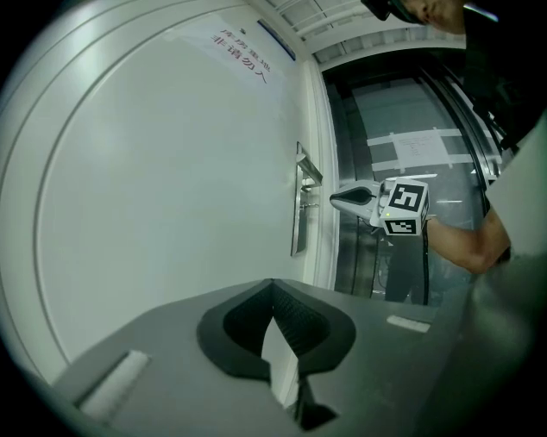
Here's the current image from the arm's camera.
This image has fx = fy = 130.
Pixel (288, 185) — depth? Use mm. Maybe 317 millimeters.
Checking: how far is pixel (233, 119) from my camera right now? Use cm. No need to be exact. I'd say 19 centimeters.
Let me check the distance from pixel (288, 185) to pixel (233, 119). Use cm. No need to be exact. Close to 19 centimeters.
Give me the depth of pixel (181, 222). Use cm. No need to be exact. Depth: 14 centimeters.
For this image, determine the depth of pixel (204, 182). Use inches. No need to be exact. Its depth is about 6 inches.
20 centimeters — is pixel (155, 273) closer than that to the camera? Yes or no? yes
